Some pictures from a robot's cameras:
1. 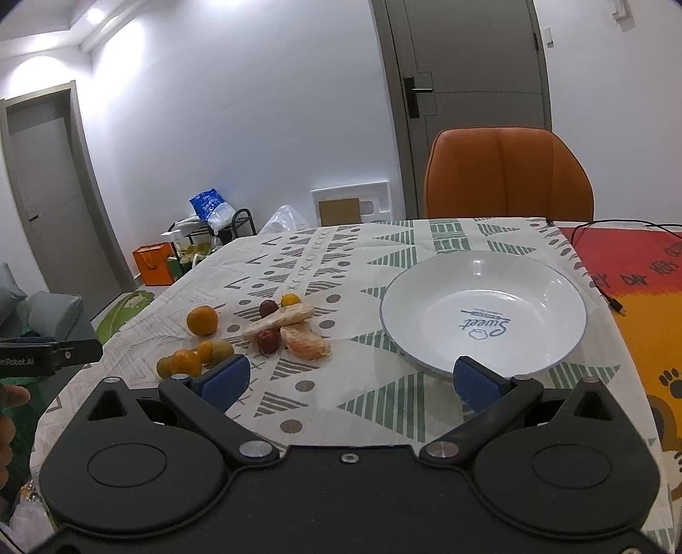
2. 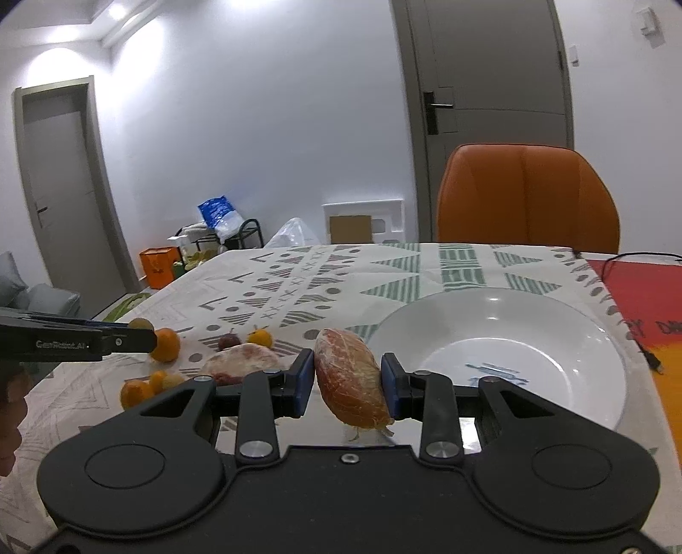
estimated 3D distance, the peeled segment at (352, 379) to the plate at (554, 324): 228 mm.
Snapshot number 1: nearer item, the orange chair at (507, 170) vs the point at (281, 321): The point at (281, 321).
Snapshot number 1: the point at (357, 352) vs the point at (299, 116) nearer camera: The point at (357, 352).
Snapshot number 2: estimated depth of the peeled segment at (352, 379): 115 mm.
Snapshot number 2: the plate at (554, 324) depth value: 246 mm.
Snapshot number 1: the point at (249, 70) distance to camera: 1572 mm.
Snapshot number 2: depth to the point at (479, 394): 83 mm.
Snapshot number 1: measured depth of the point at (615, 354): 218 mm.
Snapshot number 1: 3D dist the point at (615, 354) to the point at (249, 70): 2110 mm.
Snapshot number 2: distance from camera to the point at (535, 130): 1317 mm.
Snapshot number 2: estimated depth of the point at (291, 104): 1633 mm.
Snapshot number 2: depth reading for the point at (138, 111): 1893 mm.
